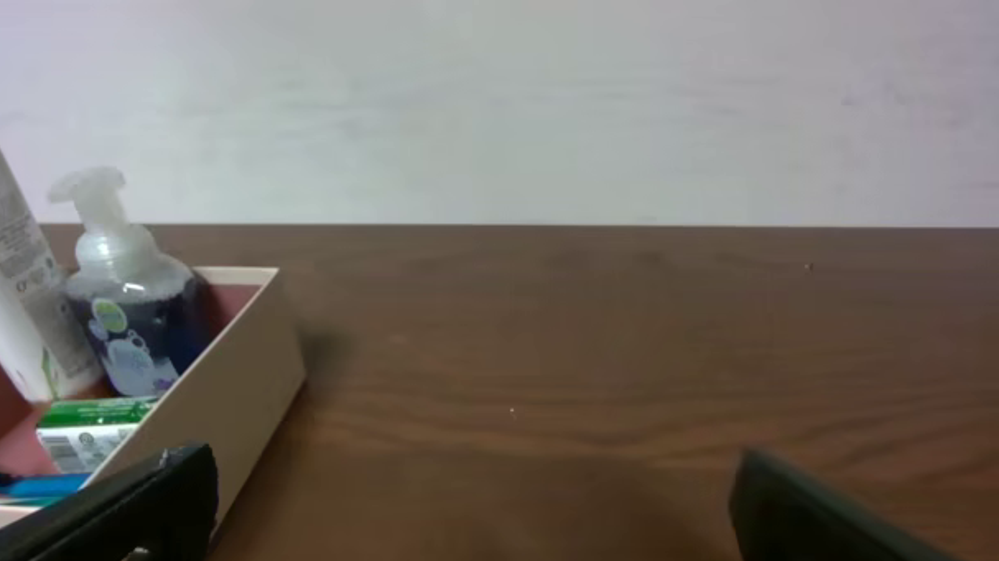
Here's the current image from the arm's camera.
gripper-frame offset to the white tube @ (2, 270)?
left 270 millimetres, then down 44 millimetres, then forward 210 millimetres
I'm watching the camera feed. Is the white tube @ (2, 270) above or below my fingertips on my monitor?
above
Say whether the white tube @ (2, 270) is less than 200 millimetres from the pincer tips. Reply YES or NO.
NO
